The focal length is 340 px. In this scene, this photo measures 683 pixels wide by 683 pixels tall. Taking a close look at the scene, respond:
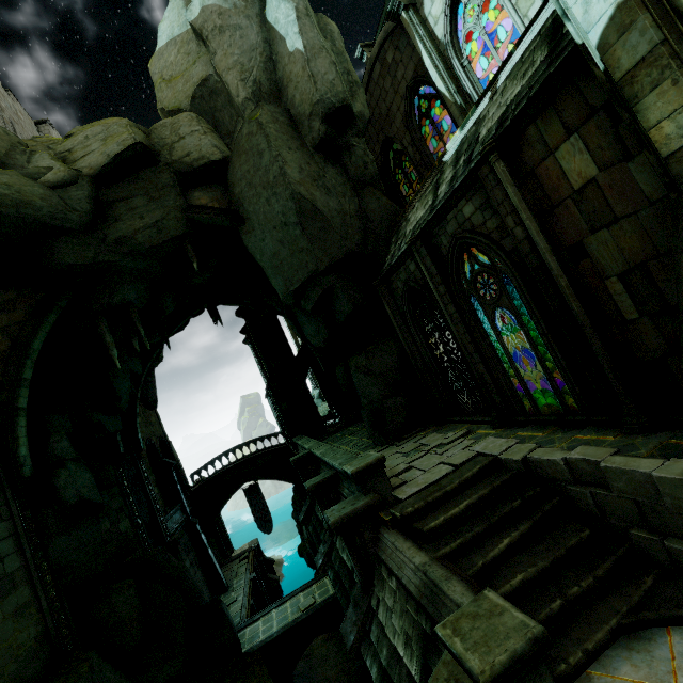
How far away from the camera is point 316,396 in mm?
39844

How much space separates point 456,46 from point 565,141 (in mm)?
8477

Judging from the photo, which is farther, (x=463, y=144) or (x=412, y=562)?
(x=463, y=144)

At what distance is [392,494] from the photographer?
8023 mm

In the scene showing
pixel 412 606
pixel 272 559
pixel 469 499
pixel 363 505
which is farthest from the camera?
pixel 272 559

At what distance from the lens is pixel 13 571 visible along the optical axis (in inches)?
357

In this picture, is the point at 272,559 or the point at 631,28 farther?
the point at 272,559

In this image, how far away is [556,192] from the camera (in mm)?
5887

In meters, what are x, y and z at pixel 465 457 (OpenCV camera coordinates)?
(2.96, 2.76, 8.14)

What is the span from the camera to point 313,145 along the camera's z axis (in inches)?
503

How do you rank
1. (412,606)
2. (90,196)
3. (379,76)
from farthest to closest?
(379,76) → (90,196) → (412,606)

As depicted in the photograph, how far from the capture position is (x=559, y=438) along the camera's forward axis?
694cm

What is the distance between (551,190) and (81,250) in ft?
44.6

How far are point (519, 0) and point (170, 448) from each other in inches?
1248

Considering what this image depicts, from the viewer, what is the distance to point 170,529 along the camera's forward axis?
67.9 ft

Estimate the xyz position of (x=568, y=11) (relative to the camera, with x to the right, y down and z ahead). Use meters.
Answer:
(2.89, -4.21, 4.35)

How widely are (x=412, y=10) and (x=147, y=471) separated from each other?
26.2 meters

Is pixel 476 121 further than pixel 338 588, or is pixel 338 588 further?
pixel 338 588

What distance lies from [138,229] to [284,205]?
17.8ft

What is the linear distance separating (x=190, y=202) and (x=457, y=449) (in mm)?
12883

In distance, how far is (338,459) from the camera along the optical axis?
1079 centimetres

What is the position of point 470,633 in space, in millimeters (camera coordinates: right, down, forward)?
(1491, 3384, 3959)

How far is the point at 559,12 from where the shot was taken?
4453mm
